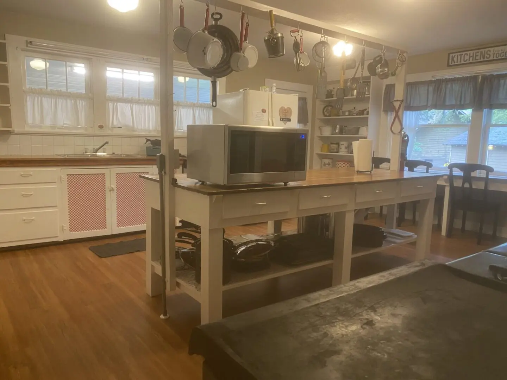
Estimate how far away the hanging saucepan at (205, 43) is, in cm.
208.2
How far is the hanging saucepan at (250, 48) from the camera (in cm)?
235.7
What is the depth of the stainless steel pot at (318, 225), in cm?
299.0
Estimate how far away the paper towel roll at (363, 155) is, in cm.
303.5
